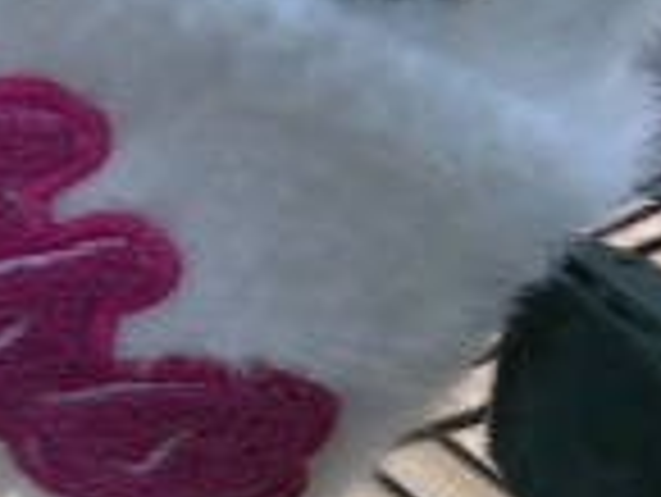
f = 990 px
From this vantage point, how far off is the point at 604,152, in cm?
Somewhere near 9.7 cm.

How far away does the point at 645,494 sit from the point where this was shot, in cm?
Maybe 8.5 cm.

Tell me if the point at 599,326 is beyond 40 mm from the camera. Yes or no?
yes

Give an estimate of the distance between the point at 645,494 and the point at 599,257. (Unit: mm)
The distance is about 20 mm.

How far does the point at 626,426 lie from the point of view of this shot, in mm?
I'd say 86 mm.

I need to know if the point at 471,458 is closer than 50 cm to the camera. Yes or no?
yes

